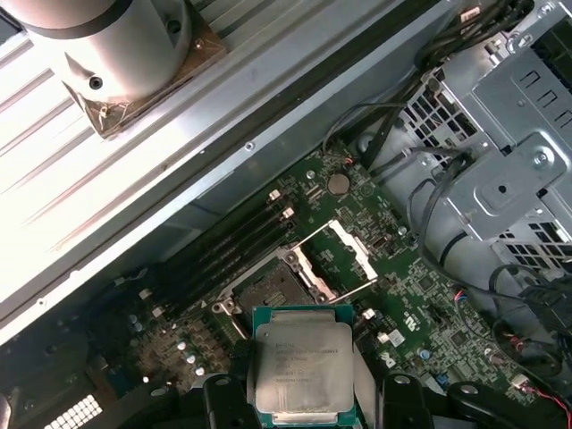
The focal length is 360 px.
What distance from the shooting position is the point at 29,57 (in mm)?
383

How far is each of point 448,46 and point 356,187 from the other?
0.135 meters

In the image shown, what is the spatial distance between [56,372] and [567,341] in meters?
0.370

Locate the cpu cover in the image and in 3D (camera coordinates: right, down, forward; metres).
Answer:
(346, 254), at (0.058, 0.033, 0.332)

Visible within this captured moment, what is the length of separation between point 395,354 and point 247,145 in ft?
0.802

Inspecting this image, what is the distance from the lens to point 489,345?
32.3cm

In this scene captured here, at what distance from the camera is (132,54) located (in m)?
0.312

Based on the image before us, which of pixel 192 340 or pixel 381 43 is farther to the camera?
pixel 192 340

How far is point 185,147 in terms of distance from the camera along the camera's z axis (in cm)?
36.8

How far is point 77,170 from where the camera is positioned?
371mm

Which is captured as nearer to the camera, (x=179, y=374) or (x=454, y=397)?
(x=454, y=397)

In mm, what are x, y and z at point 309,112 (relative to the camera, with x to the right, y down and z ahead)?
(14, -57, 191)

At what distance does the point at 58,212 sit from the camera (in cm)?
36.8

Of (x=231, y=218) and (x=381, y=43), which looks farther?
(x=231, y=218)

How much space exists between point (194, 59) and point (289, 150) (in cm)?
16.3

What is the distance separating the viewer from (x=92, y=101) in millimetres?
360

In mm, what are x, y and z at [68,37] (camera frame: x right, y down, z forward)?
(-169, -142, 275)

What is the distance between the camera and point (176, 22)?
34.4cm
